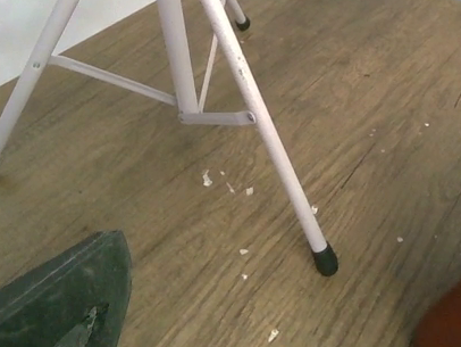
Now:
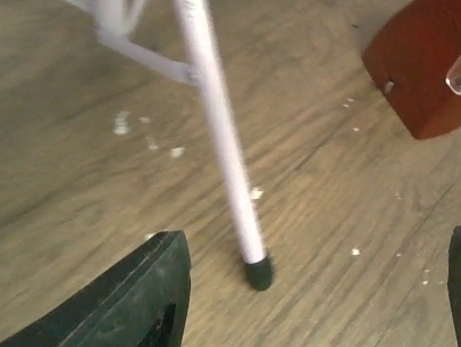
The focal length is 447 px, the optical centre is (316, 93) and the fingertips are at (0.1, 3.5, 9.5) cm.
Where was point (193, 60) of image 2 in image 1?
[250, 107]
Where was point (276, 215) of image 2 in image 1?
[332, 222]
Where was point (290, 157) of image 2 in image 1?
[334, 179]
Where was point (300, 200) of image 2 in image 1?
[348, 209]
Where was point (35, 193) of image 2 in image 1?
[157, 235]
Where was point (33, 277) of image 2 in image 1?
[167, 289]
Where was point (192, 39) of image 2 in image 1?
[247, 92]
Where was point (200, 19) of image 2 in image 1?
[248, 79]
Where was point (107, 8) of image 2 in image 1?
[185, 96]
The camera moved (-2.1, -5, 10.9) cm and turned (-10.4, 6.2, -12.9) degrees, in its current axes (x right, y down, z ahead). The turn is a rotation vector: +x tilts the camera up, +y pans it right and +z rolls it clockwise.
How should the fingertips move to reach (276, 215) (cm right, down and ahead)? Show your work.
In image 1: (332, 222)
Lens distortion: small
Without the rotation = (332, 222) rotated by (10.4, -6.2, 12.9) degrees = (265, 134)
Disparity in y = 134 − 215 = -81 px
Pixels from centre = 134 − 93 = 41 px
Depth = (focal length × move down − pixels from centre × move ahead) ÷ disparity = (447 × (-5) − 41 × 10.9) ÷ (-81) = (-2235 − 446.9) ÷ (-81) = -2681.9 ÷ (-81) = 33.1 cm
Right of the camera = (x − centre x) × depth ÷ focal length = (276 − 316) × 33.1 ÷ 447 = -3.0 cm
Down from the camera = (y − centre y) × depth ÷ focal length = (215 − 93) × 33.1 ÷ 447 = 9.0 cm
From the fingertips = (right, down, depth) − fingertips = (-3.0, 9.0, 33.1) − (0.1, 3.5, 9.5) = (-3.1, 5.5, 23.6) cm
Between the fingers? no
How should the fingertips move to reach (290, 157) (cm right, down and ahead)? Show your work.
In image 1: (334, 179)
Lens distortion: small
Without the rotation = (334, 179) rotated by (10.4, -6.2, 12.9) degrees = (276, 94)
Disparity in y = 94 − 157 = -63 px
Pixels from centre = 94 − 93 = 1 px
Depth = (focal length × move down − pixels from centre × move ahead) ÷ disparity = (447 × (-5) − 1 × 10.9) ÷ (-63) = (-2235 − 10.9) ÷ (-63) = -2245.9 ÷ (-63) = 35.6 cm
Right of the camera = (x − centre x) × depth ÷ focal length = (290 − 316) × 35.6 ÷ 447 = -2.1 cm
Down from the camera = (y − centre y) × depth ÷ focal length = (157 − 93) × 35.6 ÷ 447 = 5.1 cm
From the fingertips = (right, down, depth) − fingertips = (-2.1, 5.1, 35.6) − (0.1, 3.5, 9.5) = (-2.2, 1.6, 26.1) cm
Between the fingers? no
